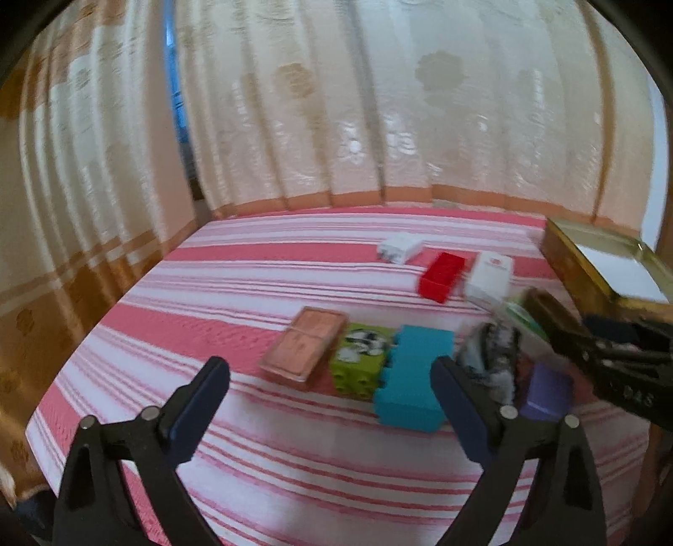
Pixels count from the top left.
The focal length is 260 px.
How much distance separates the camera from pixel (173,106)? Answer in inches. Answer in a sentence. The z-distance from the camera to pixel (173,106) is 15 inches.
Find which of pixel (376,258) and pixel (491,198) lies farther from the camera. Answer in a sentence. Between pixel (376,258) and pixel (491,198), the one lying at greater depth is pixel (491,198).
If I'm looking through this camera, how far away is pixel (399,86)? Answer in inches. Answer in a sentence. Pixel (399,86) has a depth from the camera of 12 inches.
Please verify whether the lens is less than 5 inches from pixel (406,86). Nope
